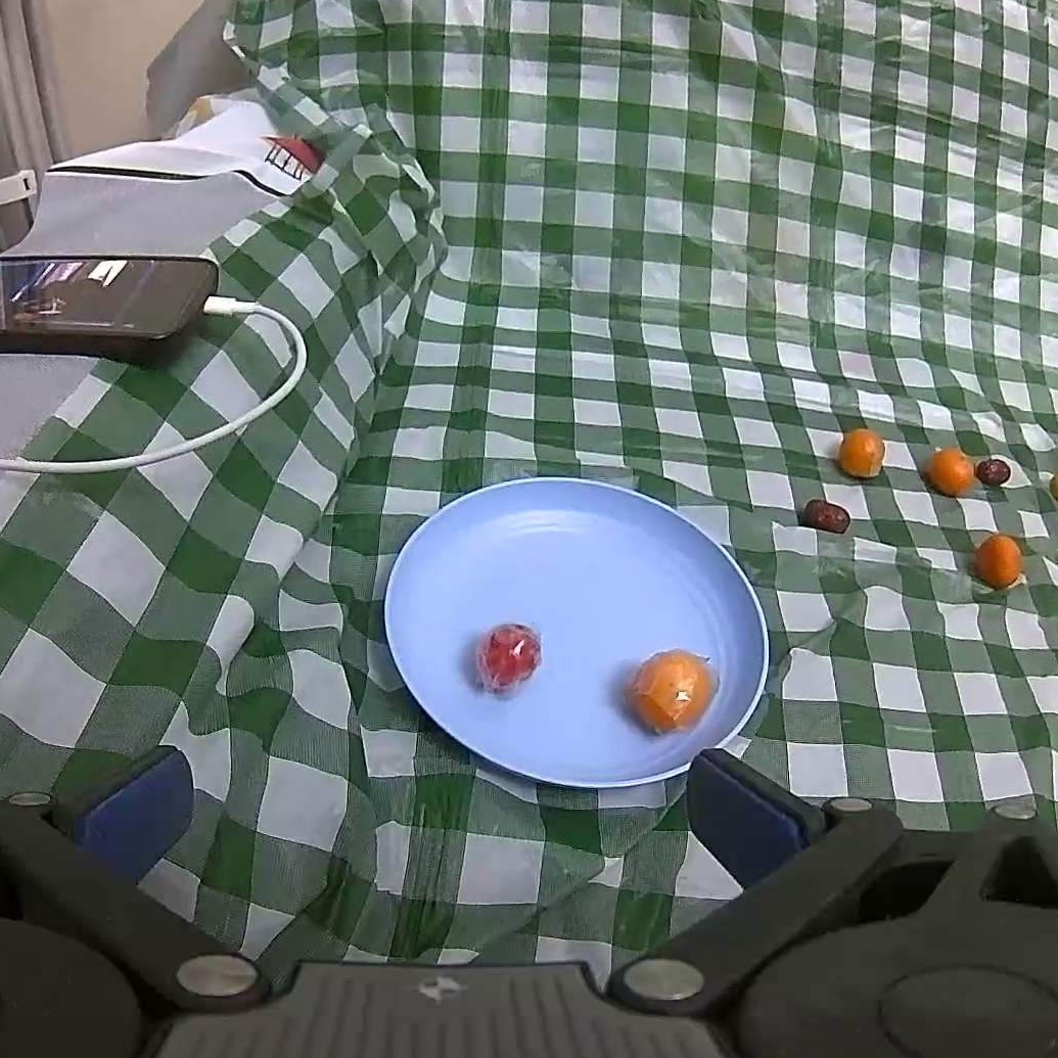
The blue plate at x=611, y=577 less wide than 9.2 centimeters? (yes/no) no
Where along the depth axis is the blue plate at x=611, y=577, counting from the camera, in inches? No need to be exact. 16 inches
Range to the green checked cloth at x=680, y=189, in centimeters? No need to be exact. 58 centimeters
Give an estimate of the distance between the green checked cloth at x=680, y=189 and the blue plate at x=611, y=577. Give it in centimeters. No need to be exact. 38 centimeters
